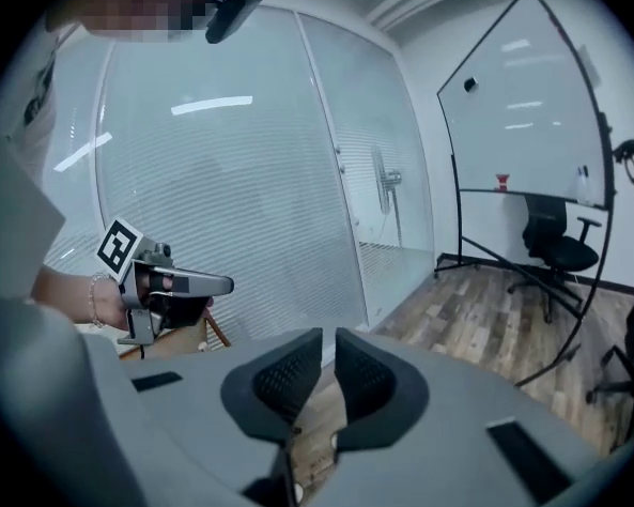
the spot at pixel <360, 293> rearward offset from the spot at pixel <337, 165> (cm) = 20.2
depth to the spot at pixel <257, 311> (cm) = 71.8
estimated 3D distance, the spot at pixel <337, 165> to the spot at pixel <302, 190> (cm) = 26.2
point-to-point distance the spot at pixel <401, 140>–the spot at pixel <257, 311> (cm) = 156.7
spatial distance the spot at pixel <360, 293> to the spot at pixel <366, 290> (cm) = 4.1
distance from camera to the spot at pixel <401, 140> (cm) = 104.4
the spot at pixel <278, 269> z-depth (cm) = 74.5
